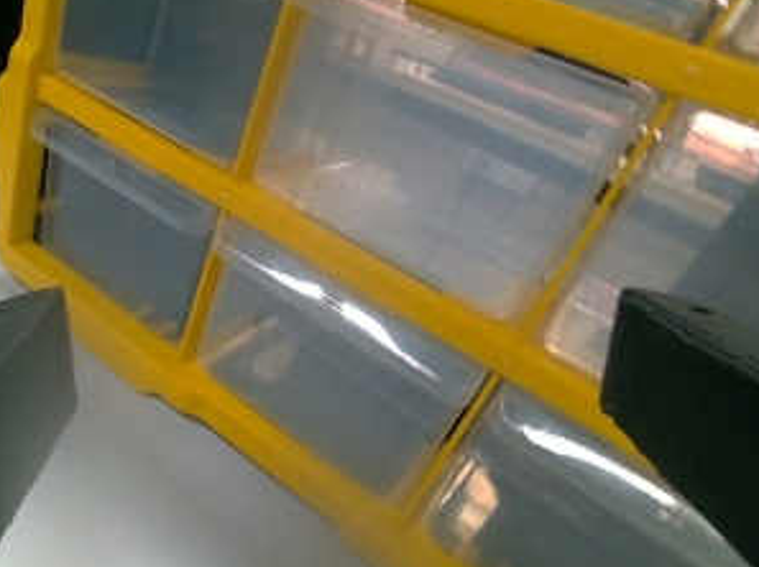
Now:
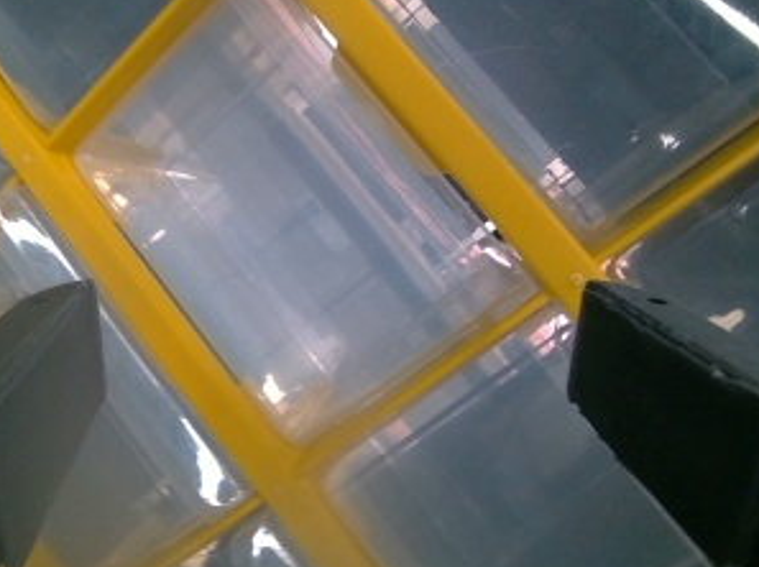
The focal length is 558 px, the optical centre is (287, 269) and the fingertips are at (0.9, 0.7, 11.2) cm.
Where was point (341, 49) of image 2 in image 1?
[408, 0]
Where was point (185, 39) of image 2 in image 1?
[292, 63]
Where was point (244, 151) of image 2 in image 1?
[379, 131]
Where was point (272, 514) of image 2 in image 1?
[510, 382]
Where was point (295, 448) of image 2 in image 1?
[508, 325]
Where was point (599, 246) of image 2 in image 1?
[706, 32]
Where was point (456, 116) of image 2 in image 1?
[528, 1]
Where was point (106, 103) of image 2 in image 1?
[258, 136]
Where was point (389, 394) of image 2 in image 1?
[571, 253]
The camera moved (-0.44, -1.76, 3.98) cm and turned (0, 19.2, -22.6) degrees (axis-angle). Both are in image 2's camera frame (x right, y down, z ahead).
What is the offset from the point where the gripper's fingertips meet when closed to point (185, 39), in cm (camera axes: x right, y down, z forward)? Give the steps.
Same point in image 1: (292, 63)
Lens distortion: small
Corrected for the turn = (292, 63) rotated by (0, -19.2, 22.6) degrees = (187, 38)
Shift in x = 187 − 185 = 2 px, too small to triangulate
Estimated depth ≈ 15.7 cm
Right of the camera = (x − centre x) × depth ÷ focal length = (185 − 287) × 15.7 ÷ 558 = -2.9 cm
Down from the camera = (y − centre y) × depth ÷ focal length = (39 − 269) × 15.7 ÷ 558 = -6.5 cm
From the fingertips = (right, down, depth) − fingertips = (-2.9, -6.5, 15.7) − (0.9, 0.7, 11.2) = (-3.8, -7.2, 4.5) cm
Between the fingers? no
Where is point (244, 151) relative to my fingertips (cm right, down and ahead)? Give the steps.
Same point in image 1: (379, 131)
Lens distortion: small
Corrected for the turn = (379, 131) rotated by (0, -19.2, 22.6) degrees = (241, 142)
Shift in y = 142 − 151 = -9 px, too small to triangulate
Estimated depth ≈ 15.7 cm
Right of the camera = (x − centre x) × depth ÷ focal length = (244 − 287) × 15.7 ÷ 558 = -1.2 cm
Down from the camera = (y − centre y) × depth ÷ focal length = (151 − 269) × 15.7 ÷ 558 = -3.3 cm
From the fingertips = (right, down, depth) − fingertips = (-1.2, -3.3, 15.7) − (0.9, 0.7, 11.2) = (-2.1, -4.0, 4.5) cm
Between the fingers? no
